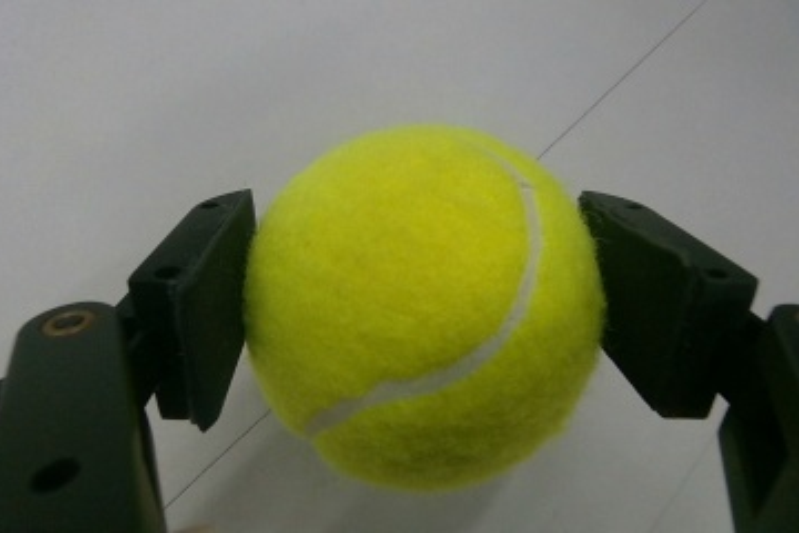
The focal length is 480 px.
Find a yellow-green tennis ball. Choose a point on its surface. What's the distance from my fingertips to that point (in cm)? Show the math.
Where the fingertips would meet: at (404, 245), depth ≈ 10.8 cm
Yellow-green tennis ball: at (425, 312), depth ≈ 5.6 cm
Ahead = object depth − fingertip depth = 5.6 − 10.8 = -5.2 cm
Right of the fingertips ≈ 0.0 cm
Down from the fingertips ≈ 1.0 cm
Distance = √(ahead² + right² + down²) = √((-5.2)² + 0.0² + 1.0²) = 5.3 cm
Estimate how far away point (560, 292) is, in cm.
6.2
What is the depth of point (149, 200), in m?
0.141
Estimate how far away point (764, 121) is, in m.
0.178
